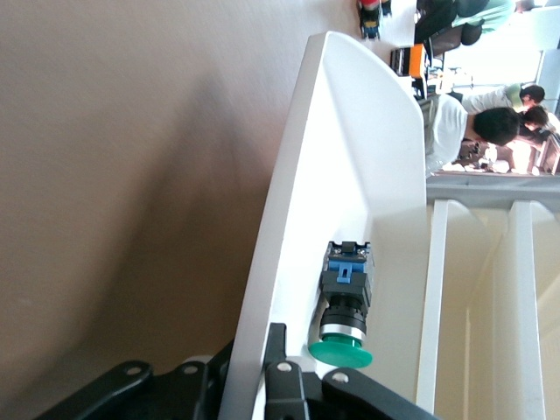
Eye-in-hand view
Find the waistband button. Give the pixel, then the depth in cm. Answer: I can't see the waistband button here.
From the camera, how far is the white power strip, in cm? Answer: This photo doesn't show any white power strip.
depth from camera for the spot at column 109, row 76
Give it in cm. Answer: 16.6 cm
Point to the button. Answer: column 343, row 306
